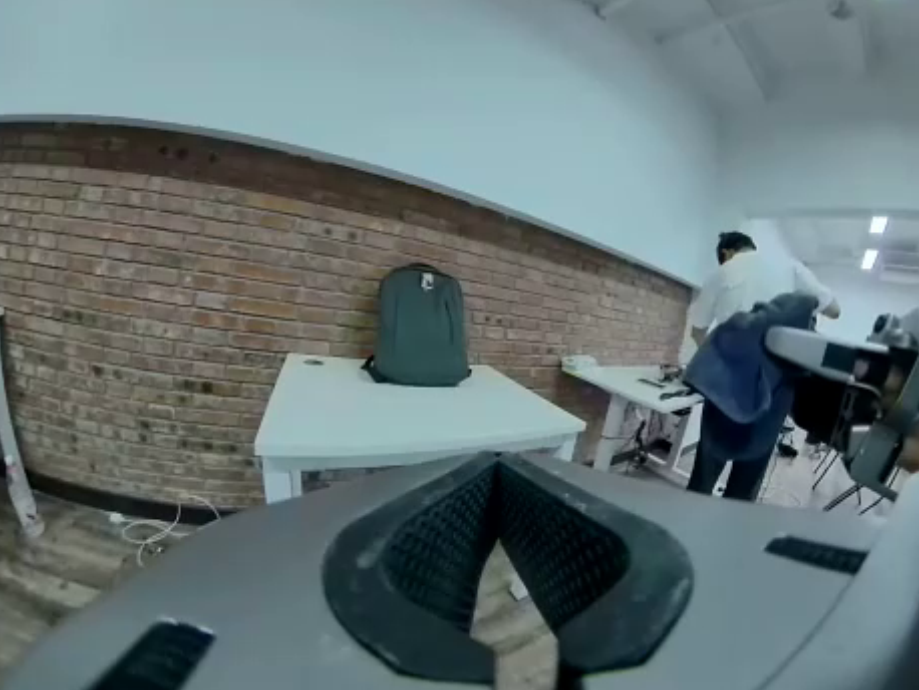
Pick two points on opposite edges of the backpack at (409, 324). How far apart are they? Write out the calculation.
Real size ~ 29.1 cm
Edges: (376, 324), (466, 324)
Size in pixels = 466 - 376 = 90 px
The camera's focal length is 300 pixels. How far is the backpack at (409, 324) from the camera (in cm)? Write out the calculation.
Depth = focal length * real size / size in pixels = 300 * 29.1 / 90 = 97.0 cm
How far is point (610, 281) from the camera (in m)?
1.699
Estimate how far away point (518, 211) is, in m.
1.166
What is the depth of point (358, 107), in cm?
81.2
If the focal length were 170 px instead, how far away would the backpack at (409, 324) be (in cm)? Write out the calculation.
Depth = focal length * real size / size in pixels = 170 * 29.1 / 90 = 55.0 cm
